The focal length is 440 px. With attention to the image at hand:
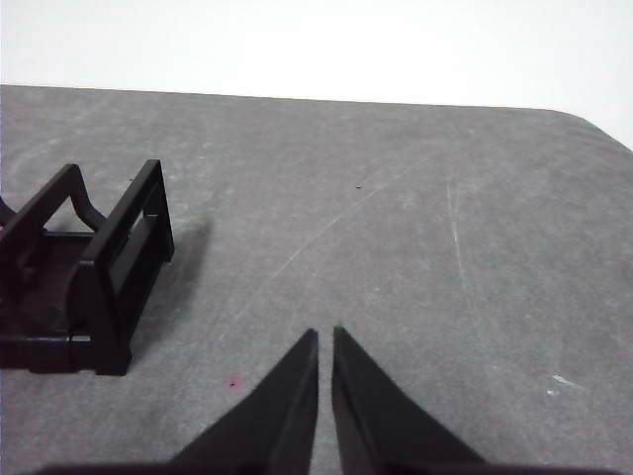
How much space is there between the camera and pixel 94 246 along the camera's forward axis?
0.722 feet

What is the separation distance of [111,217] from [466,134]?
497 millimetres

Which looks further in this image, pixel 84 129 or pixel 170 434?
pixel 84 129

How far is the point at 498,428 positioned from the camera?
0.24 metres

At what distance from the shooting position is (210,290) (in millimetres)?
314

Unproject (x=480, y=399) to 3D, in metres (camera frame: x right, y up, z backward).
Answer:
(0.087, -0.092, -0.252)

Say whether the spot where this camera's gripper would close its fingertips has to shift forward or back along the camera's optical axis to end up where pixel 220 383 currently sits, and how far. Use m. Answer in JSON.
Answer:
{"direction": "forward", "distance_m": 0.127}

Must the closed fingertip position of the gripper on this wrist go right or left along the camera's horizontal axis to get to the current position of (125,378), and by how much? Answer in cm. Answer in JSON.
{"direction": "left", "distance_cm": 11.2}

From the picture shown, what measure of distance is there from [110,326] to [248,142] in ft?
1.13

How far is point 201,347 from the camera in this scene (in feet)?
0.89

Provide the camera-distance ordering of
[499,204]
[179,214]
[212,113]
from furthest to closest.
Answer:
1. [212,113]
2. [499,204]
3. [179,214]

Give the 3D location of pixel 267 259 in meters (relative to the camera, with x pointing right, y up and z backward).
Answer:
(-0.044, -0.018, -0.348)

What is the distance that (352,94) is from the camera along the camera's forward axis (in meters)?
0.69

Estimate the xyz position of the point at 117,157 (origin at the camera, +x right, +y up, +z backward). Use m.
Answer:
(-0.222, 0.084, -0.481)

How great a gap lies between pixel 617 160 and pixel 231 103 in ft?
1.72

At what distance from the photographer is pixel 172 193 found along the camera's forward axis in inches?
16.70

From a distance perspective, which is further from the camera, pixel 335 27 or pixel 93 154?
pixel 335 27

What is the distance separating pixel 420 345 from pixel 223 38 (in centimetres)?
54.5

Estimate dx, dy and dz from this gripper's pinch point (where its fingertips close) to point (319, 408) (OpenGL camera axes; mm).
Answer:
(-3, -63, -118)

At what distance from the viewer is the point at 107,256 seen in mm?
225

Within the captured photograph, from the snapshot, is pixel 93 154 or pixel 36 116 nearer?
pixel 93 154

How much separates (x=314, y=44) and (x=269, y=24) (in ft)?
0.22

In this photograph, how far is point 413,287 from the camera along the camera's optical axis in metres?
0.33

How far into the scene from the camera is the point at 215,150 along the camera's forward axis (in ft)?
1.68

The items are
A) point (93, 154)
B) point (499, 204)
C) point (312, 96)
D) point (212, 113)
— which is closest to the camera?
point (499, 204)

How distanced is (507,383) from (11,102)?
0.68 metres

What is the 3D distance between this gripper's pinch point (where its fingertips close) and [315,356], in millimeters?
20
